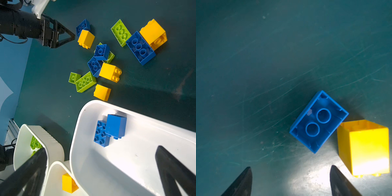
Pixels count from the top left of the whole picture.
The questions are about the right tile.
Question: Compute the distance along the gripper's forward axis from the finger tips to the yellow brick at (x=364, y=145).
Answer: 0.9 cm

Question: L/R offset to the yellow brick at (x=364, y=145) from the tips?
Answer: right by 6.5 cm

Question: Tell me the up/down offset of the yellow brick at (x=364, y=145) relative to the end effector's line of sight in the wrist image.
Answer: up by 1.6 cm

